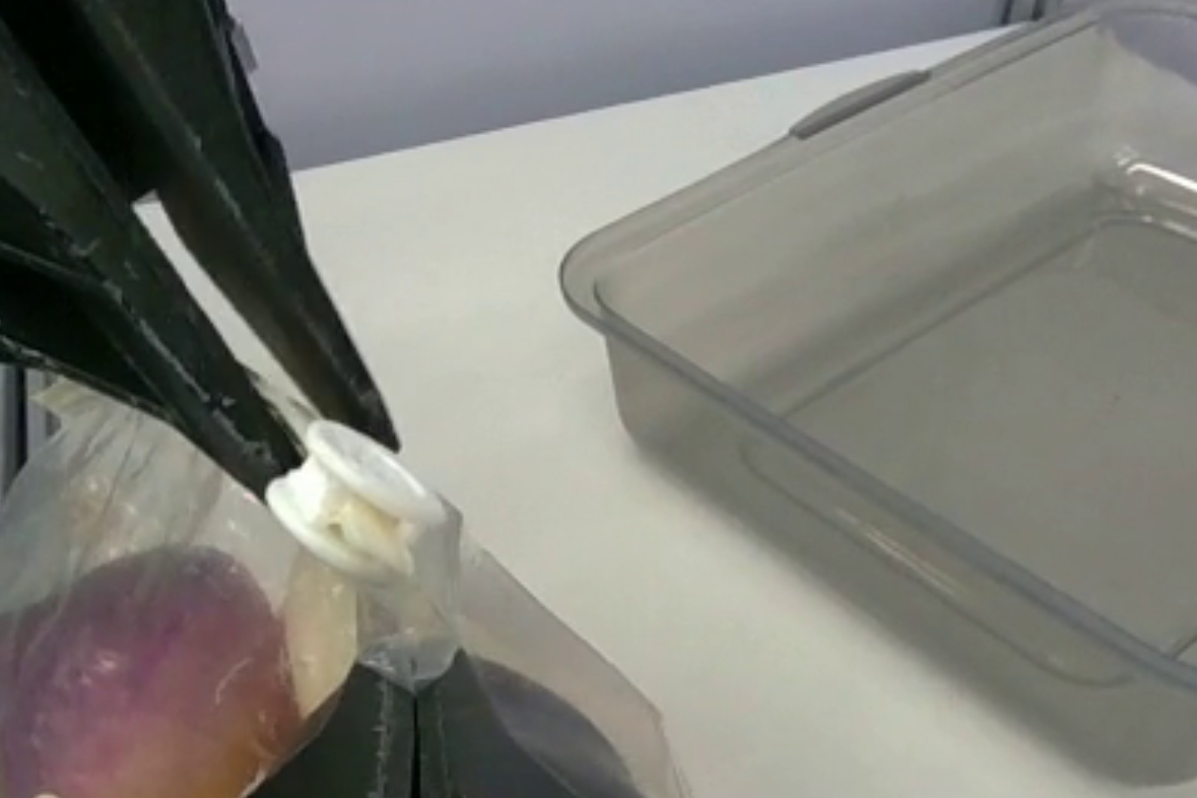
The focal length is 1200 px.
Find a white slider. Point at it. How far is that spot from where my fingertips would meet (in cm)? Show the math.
Where the fingertips would meet: pixel (415, 662), depth: about 14.9 cm
White slider: pixel (351, 507), depth: about 14.9 cm
Forward = object depth - fingertip depth = 14.9 - 14.9 = 0.0 cm
Right of the fingertips: about -0.8 cm
Down from the fingertips: about -1.9 cm
Total distance = sqrt(forward^2 + right^2 + down^2) = sqrt(0.0^2 + (-0.8)^2 + (-1.9)^2) = 2.1 cm
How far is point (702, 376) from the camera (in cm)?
43.0
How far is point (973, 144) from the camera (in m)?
0.594
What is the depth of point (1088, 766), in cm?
39.2
